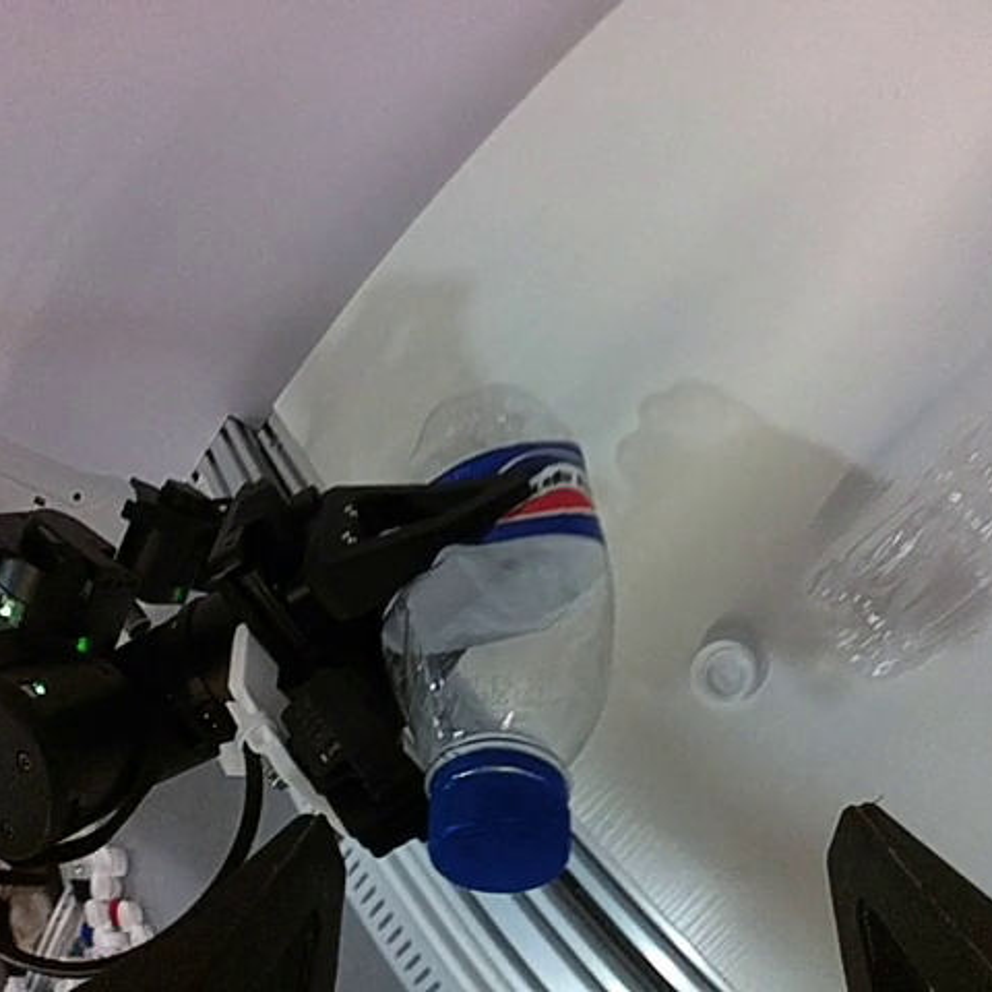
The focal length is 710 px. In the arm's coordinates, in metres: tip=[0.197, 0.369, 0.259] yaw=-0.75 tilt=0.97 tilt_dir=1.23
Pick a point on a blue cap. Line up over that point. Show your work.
Blue cap: pixel (499, 800)
Where the gripper would land: (856, 797)
Gap right in the image ≈ -0.032 m
Gap up in the image ≈ 0.008 m
Image right, in the arm's axes = (cos(yaw), sin(yaw)) = (cos(-0.75), sin(-0.75)) = (0.732, -0.682)
Image up, in the arm's axes = (-sin(yaw), cos(yaw)) = (0.682, 0.732)
Move = gap right × image right + gap up × image up = -0.032 × (0.732, -0.682) + 0.008 × (0.682, 0.732) = (-0.018, 0.028) m
Goal = tip + move = (0.197, 0.369) + (-0.018, 0.028) = (0.179, 0.397) m
Distance to move = √((-0.018)² + 0.028²) = 0.033 m
Lined up before moving (within 0.02 m)? 0.033 ≥ 0.02, so no
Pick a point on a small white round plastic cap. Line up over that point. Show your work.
Small white round plastic cap: pixel (728, 672)
Where the gripper would land: (856, 797)
Gap right in the image ≈ -0.058 m
Gap up in the image ≈ 0.069 m
Image right, in the arm's axes = (cos(yaw), sin(yaw)) = (cos(-0.75), sin(-0.75)) = (0.732, -0.682)
Image up, in the arm's axes = (-sin(yaw), cos(yaw)) = (0.682, 0.732)
Move = gap right × image right + gap up × image up = -0.058 × (0.732, -0.682) + 0.069 × (0.682, 0.732) = (0.005, 0.090) m
Goal = tip + move = (0.197, 0.369) + (0.005, 0.090) = (0.202, 0.459) m
Distance to move = √(0.005² + 0.090²) = 0.090 m
Lined up before moving (within 0.02 m)? 0.090 ≥ 0.02, so no
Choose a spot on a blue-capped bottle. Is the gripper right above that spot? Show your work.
Blue-capped bottle: pixel (499, 635)
Where the gripper would land: (856, 797)
Gap right in the image ≈ -0.054 m
Gap up in the image ≈ 0.051 m
Image right, in the arm's axes = (cos(yaw), sin(yaw)) = (cos(-0.75), sin(-0.75)) = (0.732, -0.682)
Image up, in the arm's axes = (-sin(yaw), cos(yaw)) = (0.682, 0.732)
Move = gap right × image right + gap up × image up = -0.054 × (0.732, -0.682) + 0.051 × (0.682, 0.732) = (-0.005, 0.074) m
Goal = tip + move = (0.197, 0.369) + (-0.005, 0.074) = (0.192, 0.443) m
Distance to move = √((-0.005)² + 0.074²) = 0.074 m
Lined up (within 0.02 m)? 0.074 ≥ 0.02, so no
